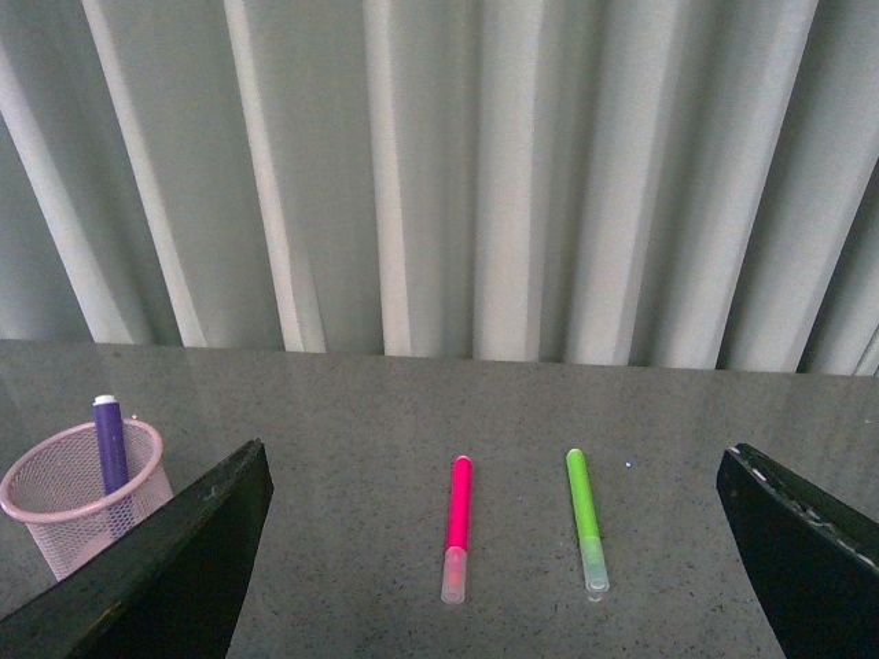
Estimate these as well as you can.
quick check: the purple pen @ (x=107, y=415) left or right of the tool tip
Left.
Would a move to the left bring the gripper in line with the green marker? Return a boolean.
False
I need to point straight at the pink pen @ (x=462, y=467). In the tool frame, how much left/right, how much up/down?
Right: 0.4in and down: 10.3in.
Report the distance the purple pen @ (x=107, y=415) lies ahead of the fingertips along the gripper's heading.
Around 7.9in.
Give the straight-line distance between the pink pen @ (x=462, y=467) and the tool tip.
Around 14.9in.
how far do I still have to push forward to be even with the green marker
Around 9.5in.
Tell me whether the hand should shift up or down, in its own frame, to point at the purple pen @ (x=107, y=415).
Down.
